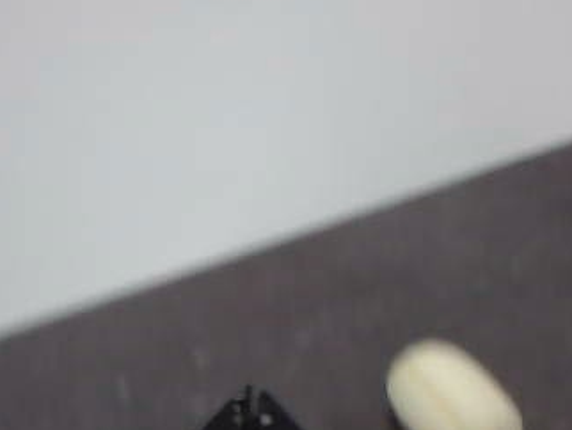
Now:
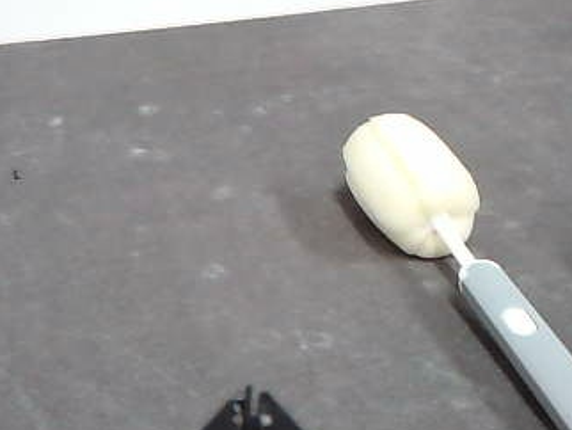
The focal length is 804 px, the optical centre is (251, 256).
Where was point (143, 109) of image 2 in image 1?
[197, 357]
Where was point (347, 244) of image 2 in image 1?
out of view
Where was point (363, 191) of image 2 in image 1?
[410, 422]
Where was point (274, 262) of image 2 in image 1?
out of view
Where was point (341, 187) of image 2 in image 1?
[393, 412]
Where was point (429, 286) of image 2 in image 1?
out of view
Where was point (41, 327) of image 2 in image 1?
out of view
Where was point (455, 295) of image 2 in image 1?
out of view
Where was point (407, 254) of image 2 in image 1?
out of view
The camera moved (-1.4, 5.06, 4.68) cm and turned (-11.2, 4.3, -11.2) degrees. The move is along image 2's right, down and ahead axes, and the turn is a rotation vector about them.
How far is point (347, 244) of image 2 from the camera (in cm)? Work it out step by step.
Match in image 1: out of view, so can't triangulate
Estimated depth ≈ 41.7 cm
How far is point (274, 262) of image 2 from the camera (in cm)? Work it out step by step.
Match in image 1: out of view, so can't triangulate
Estimated depth ≈ 40.4 cm
